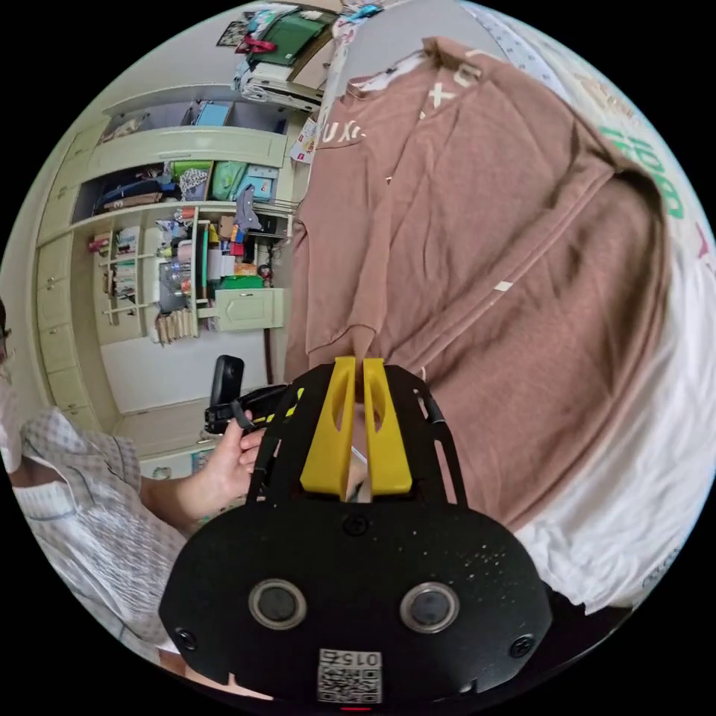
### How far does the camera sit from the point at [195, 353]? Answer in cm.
Approx. 240.8 cm.

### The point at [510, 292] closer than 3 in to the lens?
Nope.

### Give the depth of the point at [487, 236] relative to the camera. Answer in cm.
Approx. 17.3 cm.

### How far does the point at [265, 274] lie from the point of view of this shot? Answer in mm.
Approx. 2631 mm.

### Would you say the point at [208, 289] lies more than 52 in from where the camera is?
Yep.

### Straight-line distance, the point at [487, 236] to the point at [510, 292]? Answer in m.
Approx. 0.066 m.

